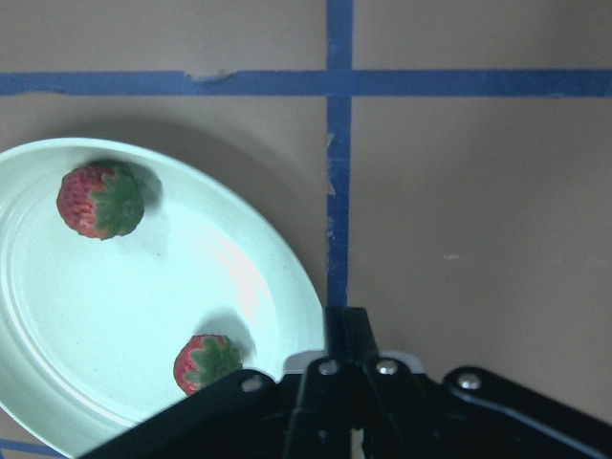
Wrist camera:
How far the fingers are from the plate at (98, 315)?
=> About 0.144 m.
